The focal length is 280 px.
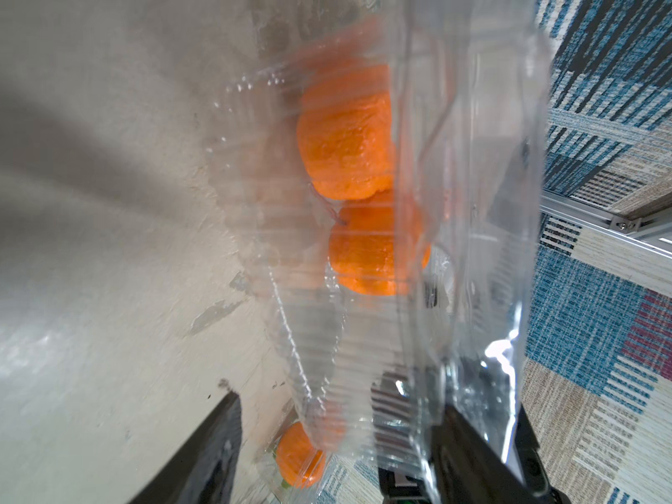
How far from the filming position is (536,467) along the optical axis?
0.17 metres

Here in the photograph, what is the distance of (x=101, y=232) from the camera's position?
3.49 inches

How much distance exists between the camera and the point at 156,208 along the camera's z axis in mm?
100

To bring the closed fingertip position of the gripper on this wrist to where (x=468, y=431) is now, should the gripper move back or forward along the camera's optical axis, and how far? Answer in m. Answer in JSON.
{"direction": "back", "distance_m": 0.021}

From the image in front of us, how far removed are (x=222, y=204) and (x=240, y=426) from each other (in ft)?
0.28

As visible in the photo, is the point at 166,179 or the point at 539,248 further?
the point at 539,248

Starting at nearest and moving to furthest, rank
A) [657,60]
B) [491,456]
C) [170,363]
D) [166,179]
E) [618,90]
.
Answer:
[491,456], [166,179], [170,363], [657,60], [618,90]

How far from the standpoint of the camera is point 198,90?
9.5cm

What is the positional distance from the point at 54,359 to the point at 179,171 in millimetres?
71

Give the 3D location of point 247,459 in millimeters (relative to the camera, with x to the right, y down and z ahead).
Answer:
(-26, 57, 85)

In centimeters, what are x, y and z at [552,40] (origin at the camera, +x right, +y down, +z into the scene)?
(25.2, -23.1, 32.2)

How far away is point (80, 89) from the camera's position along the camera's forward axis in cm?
7.0

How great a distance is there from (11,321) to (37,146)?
0.155 ft

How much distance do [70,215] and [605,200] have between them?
2.469 ft

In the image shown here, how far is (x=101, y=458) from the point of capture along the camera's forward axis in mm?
130

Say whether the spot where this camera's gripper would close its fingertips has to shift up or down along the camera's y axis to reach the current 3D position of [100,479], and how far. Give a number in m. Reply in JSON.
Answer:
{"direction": "down", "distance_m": 0.053}

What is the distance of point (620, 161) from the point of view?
17.21 inches

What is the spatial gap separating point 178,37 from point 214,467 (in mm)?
110

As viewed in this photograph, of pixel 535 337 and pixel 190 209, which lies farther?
pixel 535 337

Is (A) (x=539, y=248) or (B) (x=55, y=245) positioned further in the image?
(A) (x=539, y=248)

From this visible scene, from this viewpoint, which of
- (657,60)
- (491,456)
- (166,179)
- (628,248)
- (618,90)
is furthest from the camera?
(628,248)

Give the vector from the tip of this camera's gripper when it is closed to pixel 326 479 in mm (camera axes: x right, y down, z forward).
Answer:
(-24, 460, 589)

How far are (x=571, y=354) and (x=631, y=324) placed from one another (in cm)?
11.4

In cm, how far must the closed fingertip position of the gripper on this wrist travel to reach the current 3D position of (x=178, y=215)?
8.8

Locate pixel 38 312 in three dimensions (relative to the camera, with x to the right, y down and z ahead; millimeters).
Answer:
(-88, 17, 84)

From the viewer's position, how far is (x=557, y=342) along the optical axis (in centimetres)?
57.2

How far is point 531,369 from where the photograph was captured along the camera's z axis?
0.58 metres
